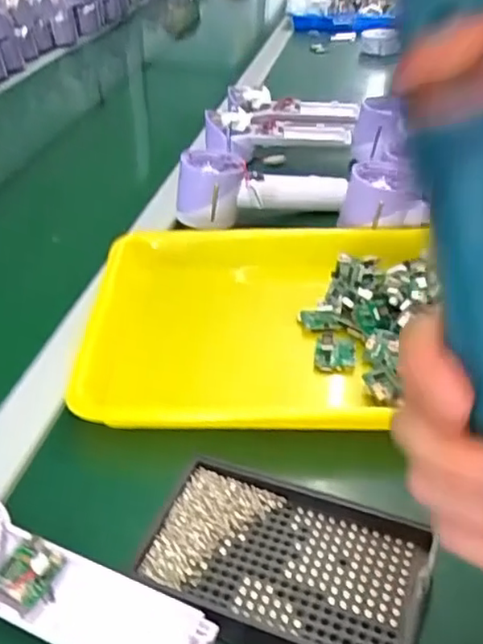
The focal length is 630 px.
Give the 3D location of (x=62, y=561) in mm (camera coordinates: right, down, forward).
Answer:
(-88, 118, 297)

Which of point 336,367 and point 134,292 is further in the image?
point 134,292

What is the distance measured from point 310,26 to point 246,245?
2.941ft

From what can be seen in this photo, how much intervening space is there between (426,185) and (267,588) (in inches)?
8.19

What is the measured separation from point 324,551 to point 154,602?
0.309ft

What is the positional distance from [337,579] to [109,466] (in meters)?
0.165

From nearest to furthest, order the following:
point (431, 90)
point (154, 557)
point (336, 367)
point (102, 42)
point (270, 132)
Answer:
1. point (431, 90)
2. point (154, 557)
3. point (336, 367)
4. point (270, 132)
5. point (102, 42)

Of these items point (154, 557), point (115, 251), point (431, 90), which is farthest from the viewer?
point (115, 251)

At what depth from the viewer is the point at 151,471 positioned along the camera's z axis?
0.404m

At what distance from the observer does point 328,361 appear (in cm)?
46.7

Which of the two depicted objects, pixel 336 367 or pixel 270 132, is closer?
pixel 336 367

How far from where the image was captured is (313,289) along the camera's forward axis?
59.3 cm

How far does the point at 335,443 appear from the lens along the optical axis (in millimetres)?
418

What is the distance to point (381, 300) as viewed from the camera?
0.486 metres

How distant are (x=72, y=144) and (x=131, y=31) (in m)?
0.371

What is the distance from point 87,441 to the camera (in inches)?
15.78

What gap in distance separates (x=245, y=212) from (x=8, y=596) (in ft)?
1.478

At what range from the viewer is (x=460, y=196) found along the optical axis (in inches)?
7.57

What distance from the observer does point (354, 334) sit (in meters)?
0.492

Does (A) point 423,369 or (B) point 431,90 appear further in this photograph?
(A) point 423,369

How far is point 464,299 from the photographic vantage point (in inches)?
8.10

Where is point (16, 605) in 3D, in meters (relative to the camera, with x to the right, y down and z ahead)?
(-0.104, 0.132, 0.276)

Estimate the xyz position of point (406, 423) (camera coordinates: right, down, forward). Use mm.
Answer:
(57, 36, 224)
